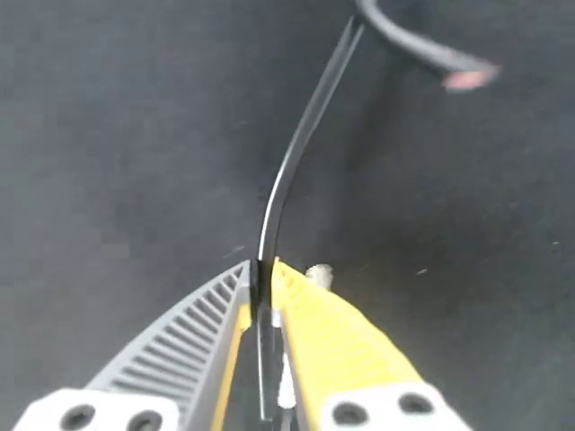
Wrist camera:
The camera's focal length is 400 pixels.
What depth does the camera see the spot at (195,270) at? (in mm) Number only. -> 180
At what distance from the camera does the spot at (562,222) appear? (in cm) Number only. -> 15.9
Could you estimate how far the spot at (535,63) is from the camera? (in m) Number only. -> 0.153
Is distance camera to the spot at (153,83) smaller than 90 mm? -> no
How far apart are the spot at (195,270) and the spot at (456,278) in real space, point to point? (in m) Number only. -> 0.111
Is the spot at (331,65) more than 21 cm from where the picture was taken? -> no
